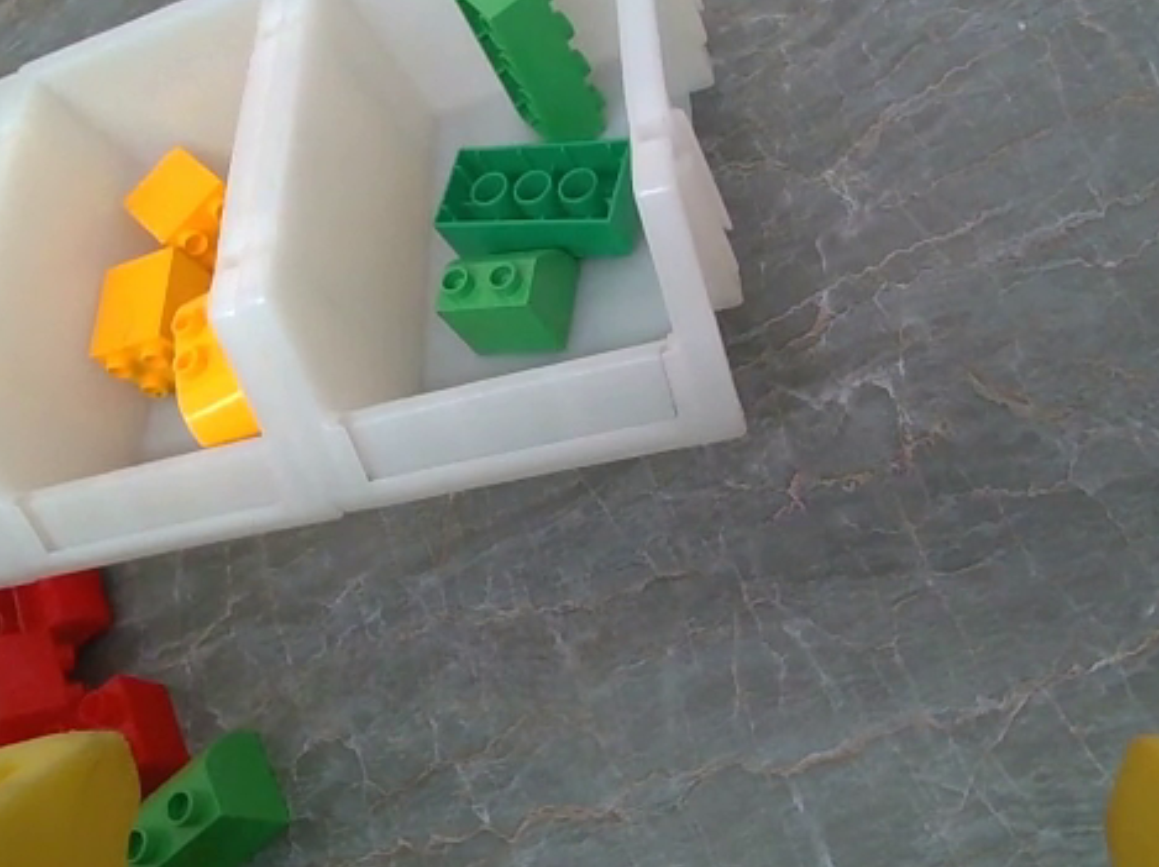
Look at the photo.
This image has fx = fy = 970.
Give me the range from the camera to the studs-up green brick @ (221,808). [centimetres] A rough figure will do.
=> 25cm
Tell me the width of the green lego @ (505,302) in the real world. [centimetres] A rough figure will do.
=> 4cm
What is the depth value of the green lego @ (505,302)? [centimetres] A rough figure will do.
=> 28cm
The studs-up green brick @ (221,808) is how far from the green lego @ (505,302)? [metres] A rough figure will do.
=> 0.16m
